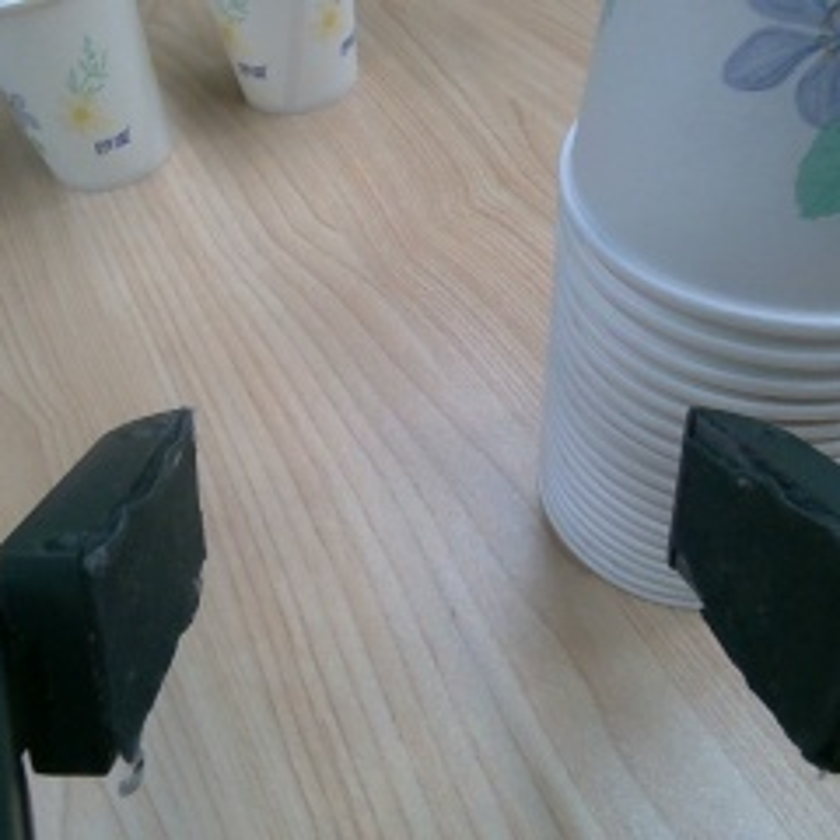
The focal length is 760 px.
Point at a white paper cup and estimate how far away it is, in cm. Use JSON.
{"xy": [288, 36], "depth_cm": 30.0}
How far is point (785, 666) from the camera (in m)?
0.08
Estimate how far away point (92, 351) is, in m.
0.26
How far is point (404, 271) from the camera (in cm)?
26.1
